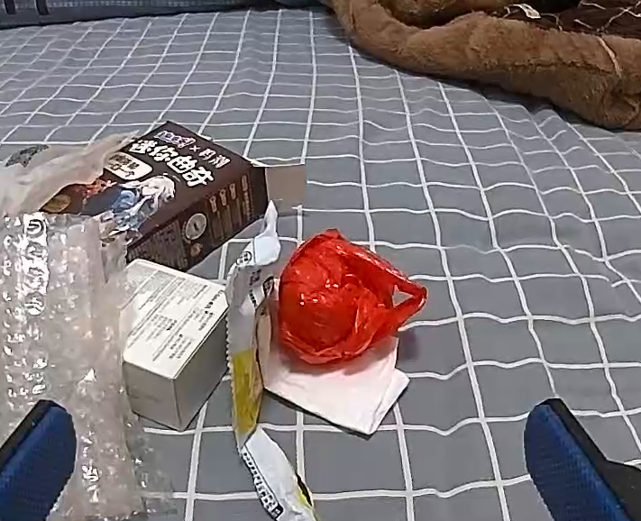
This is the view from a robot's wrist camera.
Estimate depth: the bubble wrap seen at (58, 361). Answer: 214 millimetres
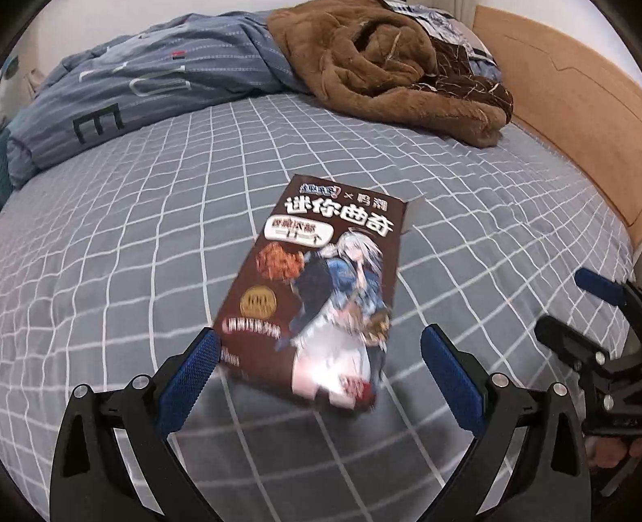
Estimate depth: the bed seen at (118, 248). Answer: 196 millimetres
